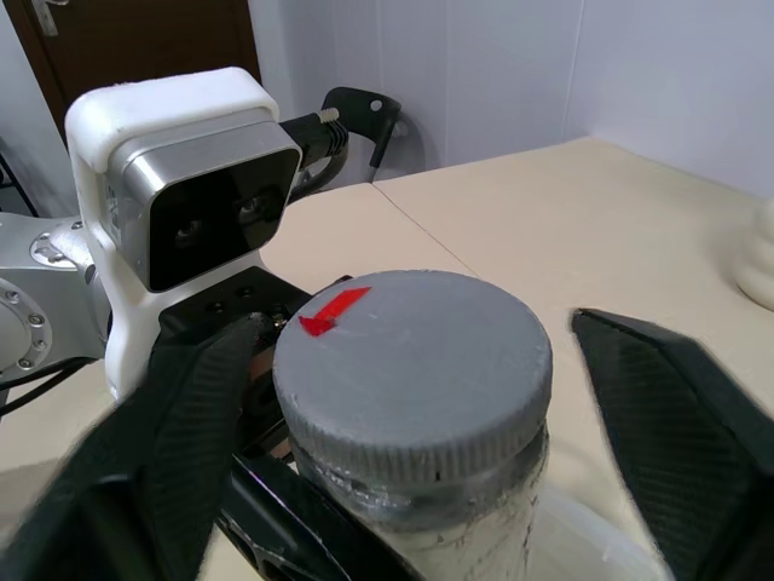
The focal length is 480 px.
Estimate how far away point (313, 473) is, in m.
0.080
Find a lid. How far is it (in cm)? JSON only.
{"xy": [417, 384], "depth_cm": 7.4}
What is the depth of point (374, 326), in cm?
8.6
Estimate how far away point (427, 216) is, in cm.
55.2
